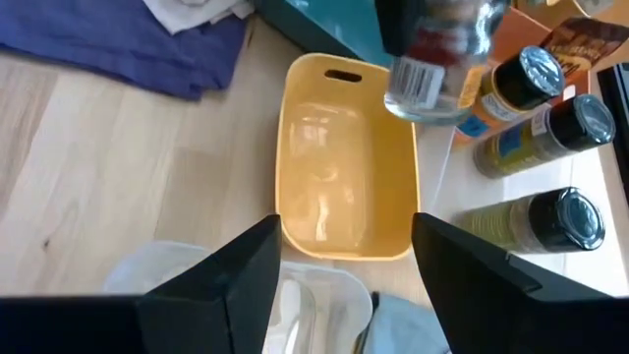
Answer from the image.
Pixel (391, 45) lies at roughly 14.1 cm from the camera.
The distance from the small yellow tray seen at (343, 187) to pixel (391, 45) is 15.9 cm.
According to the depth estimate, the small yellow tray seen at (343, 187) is 28.4 cm from the camera.
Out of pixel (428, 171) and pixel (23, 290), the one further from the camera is pixel (428, 171).
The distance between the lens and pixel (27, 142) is 22.5 cm.
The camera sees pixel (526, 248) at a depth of 23.9 cm.
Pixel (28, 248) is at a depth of 20.8 cm.
